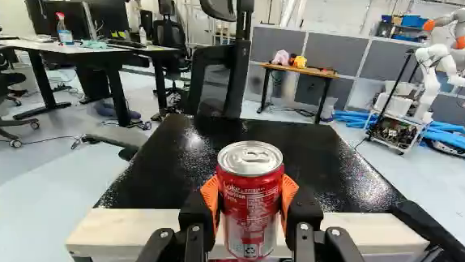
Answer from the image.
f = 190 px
breadth of the upright red drink can - 4 cm
the upright red drink can depth (from camera) - 15 cm
the upright red drink can actual length - 11 cm
